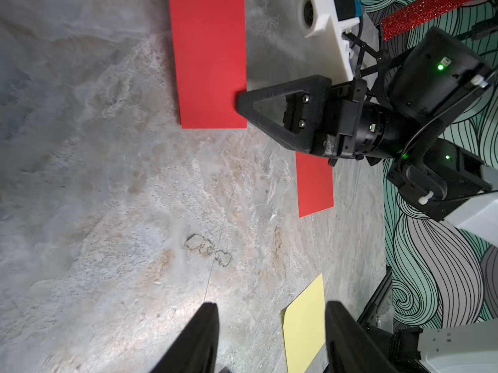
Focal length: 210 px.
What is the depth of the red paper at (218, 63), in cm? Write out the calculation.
Physical size ≈ 5.7 cm
Opposite edges: (175, 65), (246, 63)
Size in pixels = √((246 − 175)² + (65 − 63)²) = 71 px
Distance = focal length × physical size ÷ size in pixels = 210 × 5.7 ÷ 71 = 16.9 cm
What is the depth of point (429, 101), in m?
0.188
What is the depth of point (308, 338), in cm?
34.6
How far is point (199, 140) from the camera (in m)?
0.206
